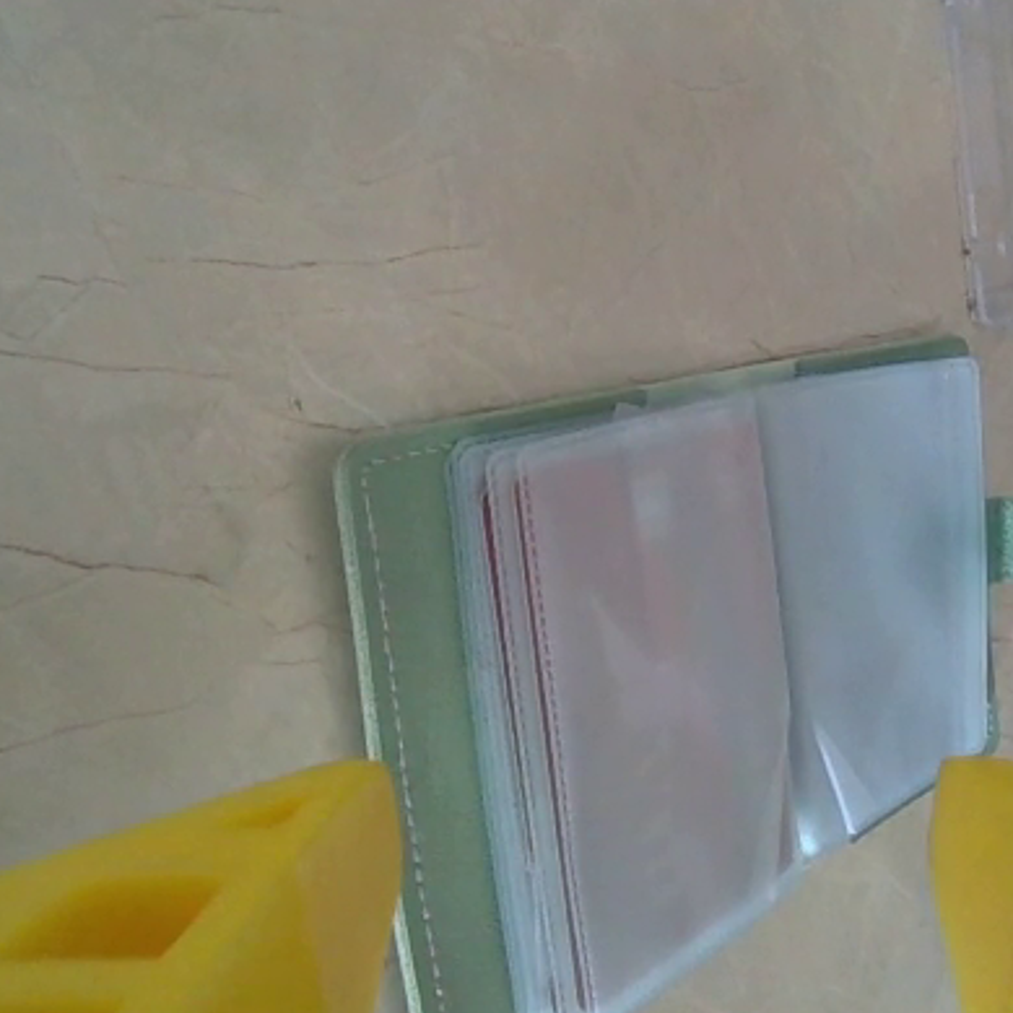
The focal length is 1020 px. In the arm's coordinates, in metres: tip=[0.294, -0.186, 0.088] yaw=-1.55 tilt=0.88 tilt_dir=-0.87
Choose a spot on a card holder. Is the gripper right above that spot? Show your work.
Card holder: pixel (416, 710)
Where the gripper would land: (318, 694)
Error right in the image ≈ 0.015 m
Error up in the image ≈ -0.004 m
Image right, in the arm's axes = (cos(yaw), sin(yaw)) = (cos(-1.55), sin(-1.55)) = (0.021, -1.000)
Image up, in the arm's axes = (-sin(yaw), cos(yaw)) = (1.000, 0.021)
Move = error right · image right + error up · image up = 0.015 · (0.021, -1.000) + (-0.004) · (1.000, 0.021) = (-0.004, -0.015) m
Target = tip + move = (0.294, -0.186) + (-0.004, -0.015) = (0.290, -0.201) m
Distance to move = √((-0.004)² + (-0.015)²) = 0.016 m
Lined up (within 0.02 m)? 0.016 < 0.02, so yes
